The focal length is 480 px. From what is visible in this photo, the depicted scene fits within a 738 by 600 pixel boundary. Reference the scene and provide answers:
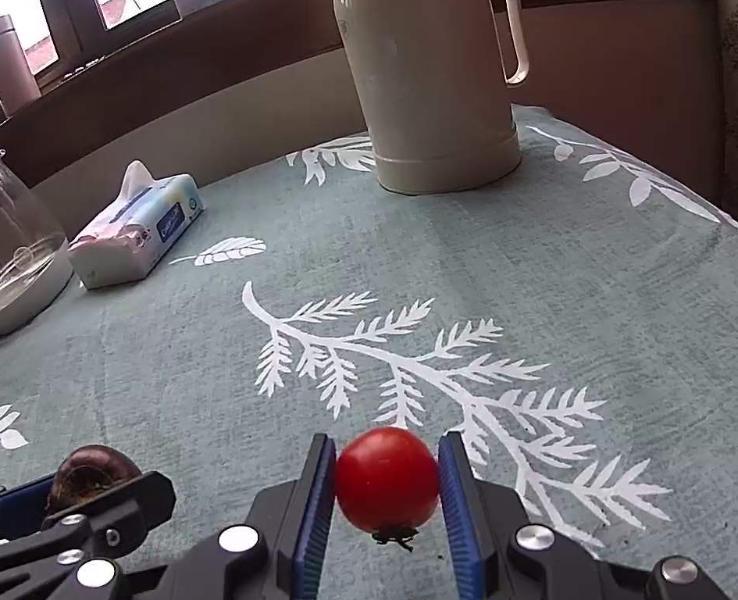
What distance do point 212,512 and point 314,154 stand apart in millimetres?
410

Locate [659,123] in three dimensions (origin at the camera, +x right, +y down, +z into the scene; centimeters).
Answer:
(48.0, -30.2, 65.9)

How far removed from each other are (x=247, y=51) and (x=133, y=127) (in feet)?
0.615

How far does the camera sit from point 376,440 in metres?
0.113

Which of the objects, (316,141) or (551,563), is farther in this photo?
(316,141)

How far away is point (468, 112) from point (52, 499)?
0.347 m

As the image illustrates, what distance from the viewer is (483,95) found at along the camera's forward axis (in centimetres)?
33.2

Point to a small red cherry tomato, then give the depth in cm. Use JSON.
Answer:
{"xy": [388, 479], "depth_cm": 10.6}

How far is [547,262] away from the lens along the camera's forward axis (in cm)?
24.9

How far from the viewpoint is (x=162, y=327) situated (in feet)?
1.000

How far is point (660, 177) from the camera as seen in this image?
0.286m

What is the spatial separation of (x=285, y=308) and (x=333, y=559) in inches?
6.35

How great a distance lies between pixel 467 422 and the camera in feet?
0.591

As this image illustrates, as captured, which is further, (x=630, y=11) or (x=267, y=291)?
(x=630, y=11)

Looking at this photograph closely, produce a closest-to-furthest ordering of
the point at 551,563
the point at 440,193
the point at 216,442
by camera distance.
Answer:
the point at 551,563, the point at 216,442, the point at 440,193

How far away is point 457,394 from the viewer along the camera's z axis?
19.3cm

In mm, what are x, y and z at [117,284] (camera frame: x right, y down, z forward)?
(-234, -16, 405)

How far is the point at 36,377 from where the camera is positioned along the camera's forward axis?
306 mm
